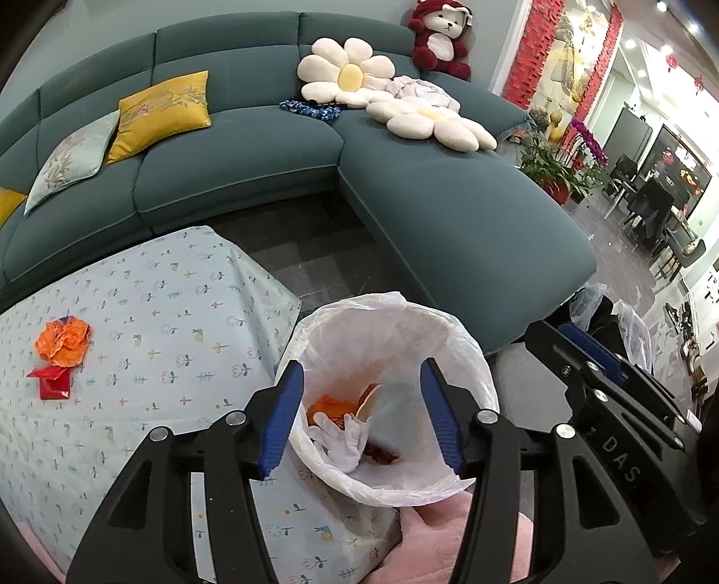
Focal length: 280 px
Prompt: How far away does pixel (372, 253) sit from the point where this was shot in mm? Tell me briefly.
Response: Relative to the camera, pixel (372, 253) sits at a depth of 1063mm.

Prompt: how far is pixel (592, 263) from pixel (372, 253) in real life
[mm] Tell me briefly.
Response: The estimated distance from pixel (592, 263) to pixel (372, 253) is 851mm.

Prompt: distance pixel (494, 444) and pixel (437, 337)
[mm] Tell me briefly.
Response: The distance of pixel (494, 444) from pixel (437, 337) is about 306mm.

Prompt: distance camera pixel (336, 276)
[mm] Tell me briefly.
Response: Looking through the camera, pixel (336, 276) is about 965mm away.

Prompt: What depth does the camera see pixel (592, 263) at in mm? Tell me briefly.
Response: Relative to the camera, pixel (592, 263) sits at a depth of 728mm.

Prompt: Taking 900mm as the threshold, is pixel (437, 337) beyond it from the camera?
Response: No

